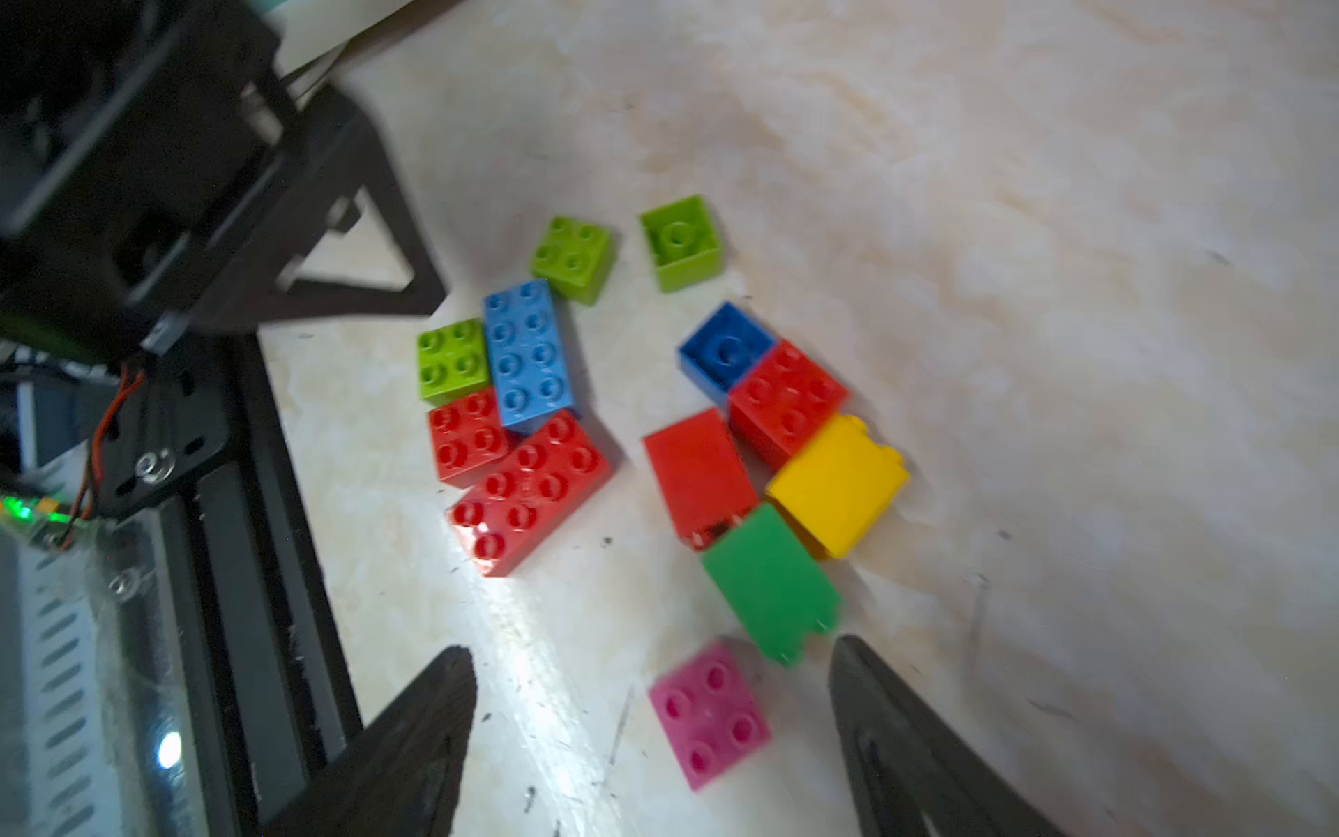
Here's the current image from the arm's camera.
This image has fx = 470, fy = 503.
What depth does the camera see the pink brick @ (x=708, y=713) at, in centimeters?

The camera is 15.8 centimeters from the pink brick @ (x=708, y=713).

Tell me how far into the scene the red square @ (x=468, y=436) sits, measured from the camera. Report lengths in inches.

I'd say 8.0 inches.

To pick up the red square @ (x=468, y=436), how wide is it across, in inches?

Looks like 1.2 inches.

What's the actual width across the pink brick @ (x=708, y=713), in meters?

Probably around 0.032 meters.

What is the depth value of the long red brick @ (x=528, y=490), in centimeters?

19.3 centimeters or so.

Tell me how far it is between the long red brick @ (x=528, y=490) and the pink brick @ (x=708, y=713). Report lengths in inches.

Roughly 4.0 inches.

